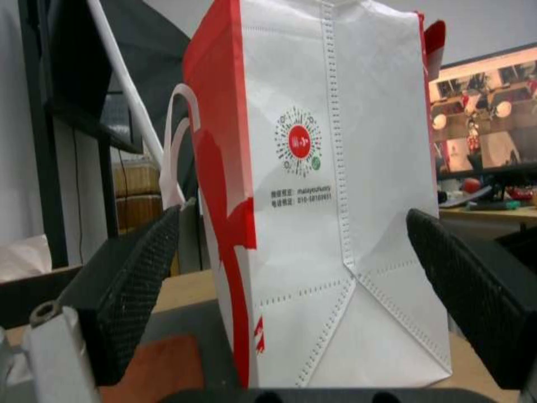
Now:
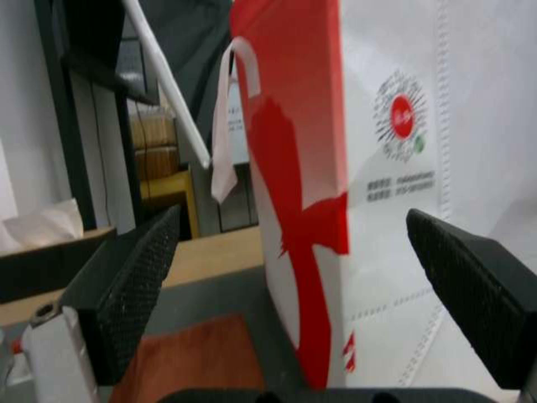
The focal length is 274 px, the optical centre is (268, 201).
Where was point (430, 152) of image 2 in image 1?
[326, 170]
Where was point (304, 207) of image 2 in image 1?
[227, 216]
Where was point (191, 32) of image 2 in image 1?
[172, 87]
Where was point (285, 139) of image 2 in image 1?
[216, 162]
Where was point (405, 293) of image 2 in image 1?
[310, 286]
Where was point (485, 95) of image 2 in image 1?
[369, 129]
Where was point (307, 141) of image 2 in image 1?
[228, 161]
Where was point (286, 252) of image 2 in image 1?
[221, 261]
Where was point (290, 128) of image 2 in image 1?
[218, 152]
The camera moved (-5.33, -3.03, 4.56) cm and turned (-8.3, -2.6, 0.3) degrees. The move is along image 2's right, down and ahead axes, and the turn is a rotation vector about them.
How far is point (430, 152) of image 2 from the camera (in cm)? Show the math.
In image 1: (326, 170)
Lens distortion: small, but non-square pixels can throw off triangulation
Estimated depth ≈ 19.6 cm
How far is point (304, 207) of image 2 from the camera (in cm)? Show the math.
In image 1: (227, 216)
Lens distortion: small
Without the rotation = (227, 216) rotated by (8.3, 2.6, -0.3) degrees = (240, 176)
Disparity in x = 240 - 304 = -64 px
Pixels from centre = 240 - 268 = -28 px
Depth = (focal length × move right - pixels from centre × move ahead) / disparity = (274 × (-5.33) - (-28) × 4.56) / (-64) = (-1460.42 - (-127.68)) / (-64) = -1332.74 / (-64) = 20.8 cm
